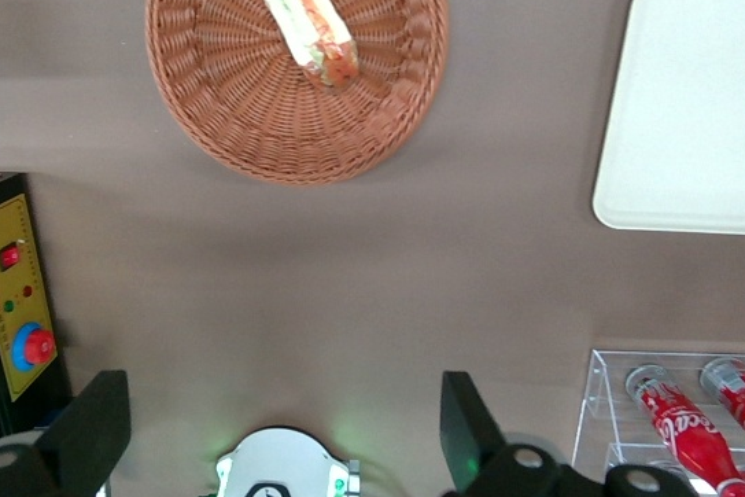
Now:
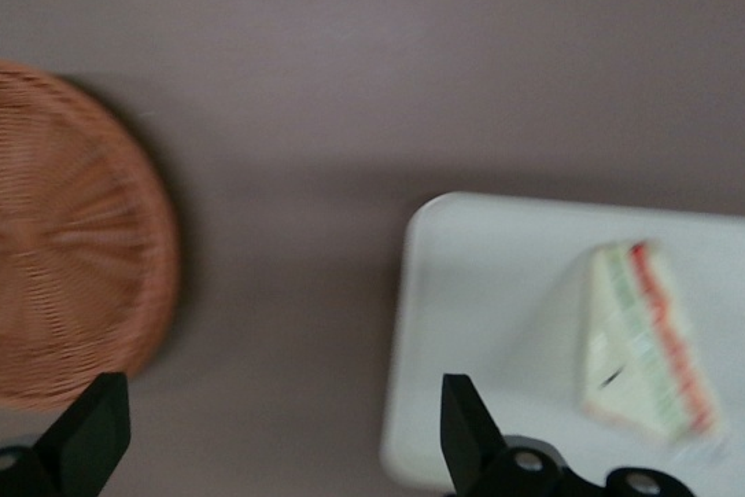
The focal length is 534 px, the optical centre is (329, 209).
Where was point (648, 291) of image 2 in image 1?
out of view
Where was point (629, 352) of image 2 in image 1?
out of view
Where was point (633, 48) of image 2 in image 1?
out of view
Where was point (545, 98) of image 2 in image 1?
out of view
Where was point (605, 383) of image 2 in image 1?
out of view
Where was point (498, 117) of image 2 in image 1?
out of view
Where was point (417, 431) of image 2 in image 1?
[618, 189]
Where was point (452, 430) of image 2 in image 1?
on the gripper
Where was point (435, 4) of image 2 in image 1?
out of view
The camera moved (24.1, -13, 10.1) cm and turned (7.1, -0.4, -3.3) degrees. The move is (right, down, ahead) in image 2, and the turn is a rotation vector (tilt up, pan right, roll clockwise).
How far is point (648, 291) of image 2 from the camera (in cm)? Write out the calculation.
Match in image 1: out of view, so can't triangulate
Estimated depth ≈ 39.8 cm
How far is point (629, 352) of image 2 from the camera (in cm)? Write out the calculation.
Match in image 1: out of view, so can't triangulate
Estimated depth ≈ 38.3 cm
